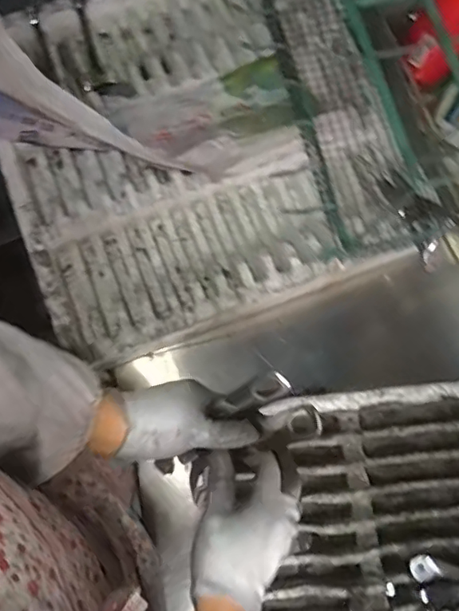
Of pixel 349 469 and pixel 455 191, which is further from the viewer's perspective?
pixel 455 191

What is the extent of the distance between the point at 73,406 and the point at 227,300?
1.069 feet

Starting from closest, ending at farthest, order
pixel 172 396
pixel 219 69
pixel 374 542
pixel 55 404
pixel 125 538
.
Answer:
pixel 55 404 < pixel 172 396 < pixel 125 538 < pixel 374 542 < pixel 219 69

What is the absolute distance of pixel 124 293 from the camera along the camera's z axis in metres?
0.761

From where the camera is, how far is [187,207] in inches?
29.92

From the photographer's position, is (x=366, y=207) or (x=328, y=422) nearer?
(x=328, y=422)

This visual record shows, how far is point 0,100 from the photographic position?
64.4 cm

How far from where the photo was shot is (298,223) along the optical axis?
0.758 metres

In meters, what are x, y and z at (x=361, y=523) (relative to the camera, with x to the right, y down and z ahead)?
(0.155, 0.258, 0.654)

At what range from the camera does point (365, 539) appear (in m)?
0.650

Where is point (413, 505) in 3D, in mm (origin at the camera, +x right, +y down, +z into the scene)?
(234, 254, 706)

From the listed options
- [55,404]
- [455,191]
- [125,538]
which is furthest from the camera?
[455,191]

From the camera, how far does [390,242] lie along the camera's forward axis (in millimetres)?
747

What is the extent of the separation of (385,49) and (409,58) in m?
0.038

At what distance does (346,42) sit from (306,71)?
0.234ft

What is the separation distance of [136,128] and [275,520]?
0.571 meters

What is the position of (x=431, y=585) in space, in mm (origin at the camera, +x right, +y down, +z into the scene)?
(235, 326, 649)

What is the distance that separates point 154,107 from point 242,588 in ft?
2.046

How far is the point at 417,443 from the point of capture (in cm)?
72.6

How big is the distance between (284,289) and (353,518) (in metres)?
0.288

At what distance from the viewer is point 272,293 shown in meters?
0.703

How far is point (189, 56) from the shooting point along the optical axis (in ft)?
2.550

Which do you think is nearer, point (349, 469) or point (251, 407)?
point (251, 407)
